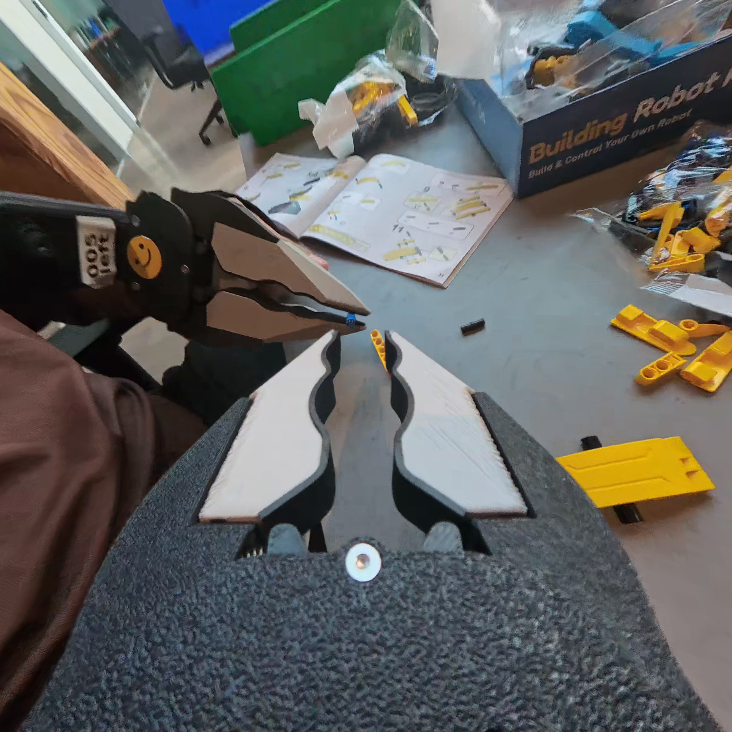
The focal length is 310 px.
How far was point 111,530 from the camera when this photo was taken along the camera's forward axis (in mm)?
229

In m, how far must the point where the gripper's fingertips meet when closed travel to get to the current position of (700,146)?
0.256

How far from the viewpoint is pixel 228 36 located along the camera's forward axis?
60.1 cm

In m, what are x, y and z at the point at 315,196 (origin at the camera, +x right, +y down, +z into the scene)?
(-0.056, -0.189, 0.342)

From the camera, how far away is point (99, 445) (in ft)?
0.816

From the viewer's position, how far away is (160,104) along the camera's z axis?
13.622 ft

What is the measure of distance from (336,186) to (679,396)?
34.8 cm

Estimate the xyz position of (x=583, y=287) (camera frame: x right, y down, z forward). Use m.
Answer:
(0.144, -0.052, 0.203)

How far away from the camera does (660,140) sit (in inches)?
9.03

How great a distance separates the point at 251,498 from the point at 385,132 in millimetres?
439

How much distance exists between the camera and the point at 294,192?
0.363 m

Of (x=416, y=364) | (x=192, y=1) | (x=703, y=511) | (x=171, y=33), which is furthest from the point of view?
(x=171, y=33)

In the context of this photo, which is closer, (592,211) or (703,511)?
(703,511)

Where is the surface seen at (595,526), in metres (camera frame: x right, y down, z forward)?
(0.046, 0.032, 0.061)

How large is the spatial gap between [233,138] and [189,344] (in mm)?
2980

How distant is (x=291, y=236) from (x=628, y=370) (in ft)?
1.046

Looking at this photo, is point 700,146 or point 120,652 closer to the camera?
point 120,652

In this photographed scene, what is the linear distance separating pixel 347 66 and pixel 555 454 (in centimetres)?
53.4

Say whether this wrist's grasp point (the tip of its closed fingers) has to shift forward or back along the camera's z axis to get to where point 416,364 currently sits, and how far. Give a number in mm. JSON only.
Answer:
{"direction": "back", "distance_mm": 42}

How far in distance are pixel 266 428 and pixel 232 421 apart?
0.011 m

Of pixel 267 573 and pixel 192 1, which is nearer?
pixel 267 573

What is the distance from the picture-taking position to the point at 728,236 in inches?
6.92

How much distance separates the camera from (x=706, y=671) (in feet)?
0.379

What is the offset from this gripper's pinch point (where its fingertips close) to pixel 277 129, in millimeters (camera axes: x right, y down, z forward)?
(-136, -349, 319)

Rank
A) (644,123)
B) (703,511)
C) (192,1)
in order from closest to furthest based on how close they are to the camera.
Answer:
1. (703,511)
2. (644,123)
3. (192,1)

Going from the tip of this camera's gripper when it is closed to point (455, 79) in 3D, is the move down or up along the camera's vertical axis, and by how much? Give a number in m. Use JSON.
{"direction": "up", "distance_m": 0.294}

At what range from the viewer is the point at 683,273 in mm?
175
